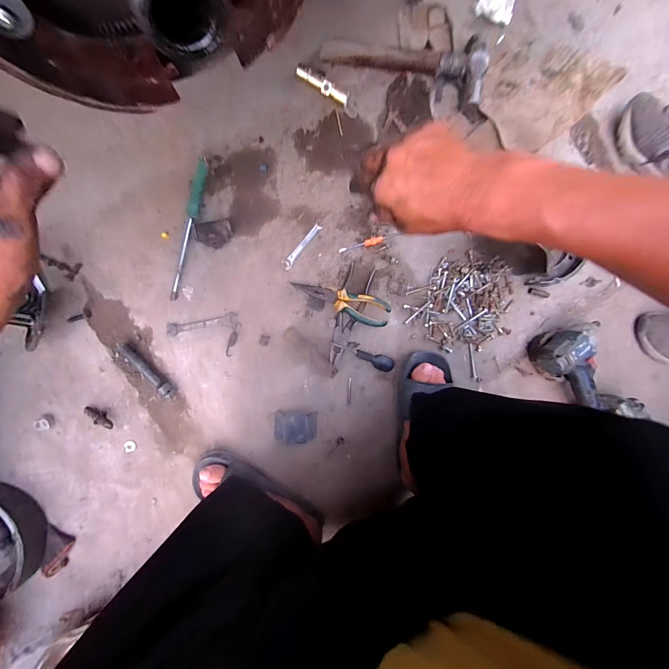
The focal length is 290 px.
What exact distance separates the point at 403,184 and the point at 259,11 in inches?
6.61

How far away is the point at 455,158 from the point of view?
0.791 ft

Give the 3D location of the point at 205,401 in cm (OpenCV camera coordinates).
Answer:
(-25.2, 13.1, 57.3)

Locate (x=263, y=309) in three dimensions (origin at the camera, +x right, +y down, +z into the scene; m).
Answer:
(-0.137, -0.049, 0.566)

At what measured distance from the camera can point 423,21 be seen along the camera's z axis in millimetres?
547

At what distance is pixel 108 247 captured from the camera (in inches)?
21.02

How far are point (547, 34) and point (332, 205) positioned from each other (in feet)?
1.821

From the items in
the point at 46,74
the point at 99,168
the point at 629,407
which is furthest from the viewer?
the point at 629,407

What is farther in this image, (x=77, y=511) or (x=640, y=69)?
(x=640, y=69)

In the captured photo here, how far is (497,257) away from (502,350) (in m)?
0.192

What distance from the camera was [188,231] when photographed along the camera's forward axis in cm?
53.3

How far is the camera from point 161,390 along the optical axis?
21.50 inches

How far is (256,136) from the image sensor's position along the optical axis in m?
0.547

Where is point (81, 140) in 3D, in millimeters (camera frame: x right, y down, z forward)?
(-430, -330, 499)

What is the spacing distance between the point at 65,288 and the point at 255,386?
379 millimetres

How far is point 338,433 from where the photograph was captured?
595 mm

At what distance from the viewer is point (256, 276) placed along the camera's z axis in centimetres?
55.8

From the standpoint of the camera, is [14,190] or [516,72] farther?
[516,72]

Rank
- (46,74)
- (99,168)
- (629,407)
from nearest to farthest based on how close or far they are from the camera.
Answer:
(46,74)
(99,168)
(629,407)

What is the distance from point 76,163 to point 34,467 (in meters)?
0.545

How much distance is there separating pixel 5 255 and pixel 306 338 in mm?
416

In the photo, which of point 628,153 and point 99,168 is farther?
point 628,153

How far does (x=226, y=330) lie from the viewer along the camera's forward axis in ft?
1.841
